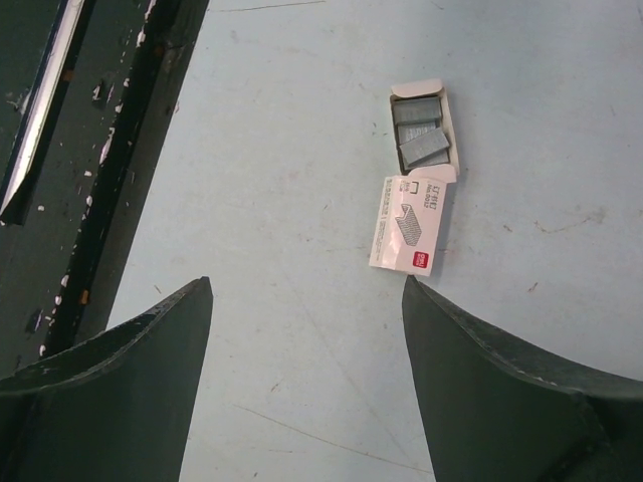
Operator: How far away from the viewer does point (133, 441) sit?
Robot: Approximately 8.2 cm.
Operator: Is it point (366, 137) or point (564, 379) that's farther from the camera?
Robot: Point (366, 137).
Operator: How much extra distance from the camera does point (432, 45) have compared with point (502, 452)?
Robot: Approximately 19.3 cm.
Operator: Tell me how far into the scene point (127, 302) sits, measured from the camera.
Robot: Approximately 27.0 cm.
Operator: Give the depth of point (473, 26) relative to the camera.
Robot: Approximately 26.6 cm.
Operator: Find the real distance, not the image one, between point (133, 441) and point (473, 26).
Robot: Approximately 28.3 cm.
